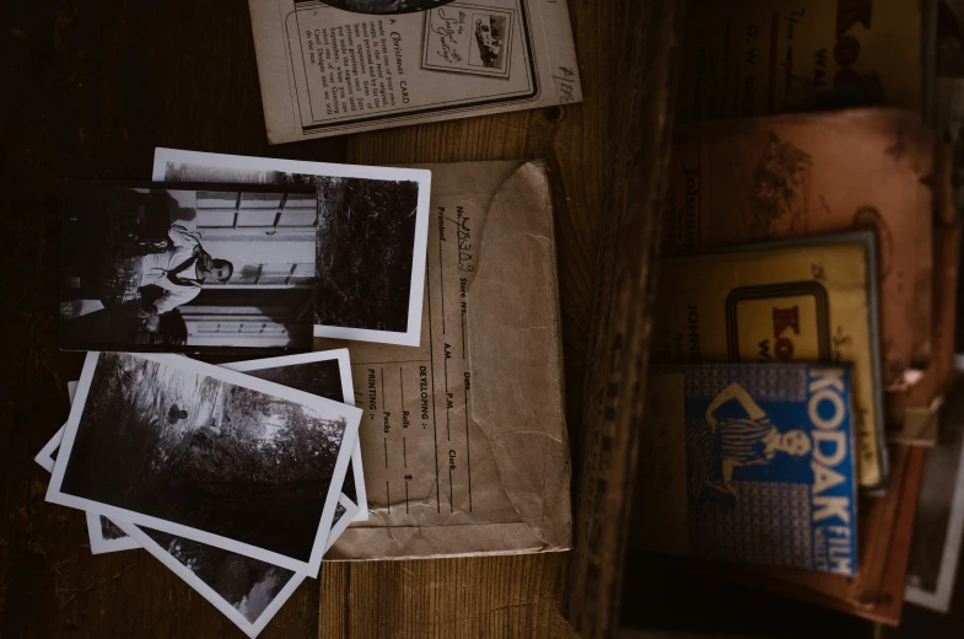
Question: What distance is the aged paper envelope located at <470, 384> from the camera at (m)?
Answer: Maybe 0.298 m.

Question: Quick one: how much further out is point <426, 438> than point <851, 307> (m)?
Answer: That's about 0.052 m.

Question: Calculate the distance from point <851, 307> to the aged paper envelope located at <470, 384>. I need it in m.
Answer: Close to 0.134 m.

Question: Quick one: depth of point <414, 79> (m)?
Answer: Close to 0.303 m.

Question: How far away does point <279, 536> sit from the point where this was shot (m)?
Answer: Depth: 0.294 m.

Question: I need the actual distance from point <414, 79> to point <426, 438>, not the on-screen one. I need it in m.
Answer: Roughly 0.138 m in a straight line.

